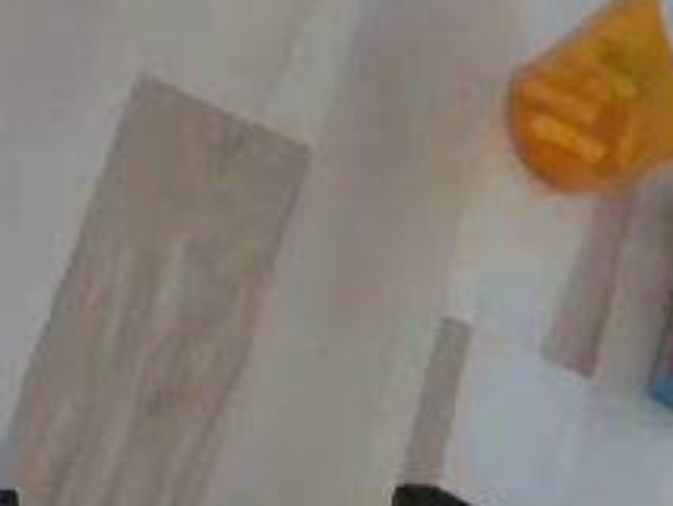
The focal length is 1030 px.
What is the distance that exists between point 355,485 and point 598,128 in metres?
0.102

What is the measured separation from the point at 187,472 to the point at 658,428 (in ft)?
0.415

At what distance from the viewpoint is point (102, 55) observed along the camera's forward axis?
0.790 ft

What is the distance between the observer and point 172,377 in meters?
0.229

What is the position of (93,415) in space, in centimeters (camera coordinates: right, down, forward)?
(-5.3, 3.6, 21.9)

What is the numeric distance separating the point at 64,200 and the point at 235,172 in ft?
0.139

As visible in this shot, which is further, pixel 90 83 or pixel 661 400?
pixel 661 400

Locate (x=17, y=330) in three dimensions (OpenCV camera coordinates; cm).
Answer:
(-7.0, 1.6, 21.6)

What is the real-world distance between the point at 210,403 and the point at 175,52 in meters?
0.085

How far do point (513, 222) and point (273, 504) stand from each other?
98mm

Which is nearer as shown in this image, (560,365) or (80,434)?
(80,434)

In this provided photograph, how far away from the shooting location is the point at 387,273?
0.851 ft

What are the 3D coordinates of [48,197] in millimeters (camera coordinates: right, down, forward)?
(-65, -13, 227)

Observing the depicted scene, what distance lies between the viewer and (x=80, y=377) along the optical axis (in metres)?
0.219

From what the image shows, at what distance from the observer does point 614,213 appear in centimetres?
29.2

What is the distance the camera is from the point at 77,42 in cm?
23.9

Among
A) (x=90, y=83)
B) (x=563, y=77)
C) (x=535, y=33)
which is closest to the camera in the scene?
(x=90, y=83)

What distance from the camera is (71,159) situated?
9.10 inches

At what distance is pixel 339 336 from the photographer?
9.82 inches

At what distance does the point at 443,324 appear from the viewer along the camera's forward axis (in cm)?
26.2

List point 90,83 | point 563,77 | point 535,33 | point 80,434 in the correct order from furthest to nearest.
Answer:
point 535,33 > point 563,77 > point 90,83 > point 80,434

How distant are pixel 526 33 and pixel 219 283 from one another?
113 millimetres

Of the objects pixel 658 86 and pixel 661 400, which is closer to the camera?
pixel 658 86
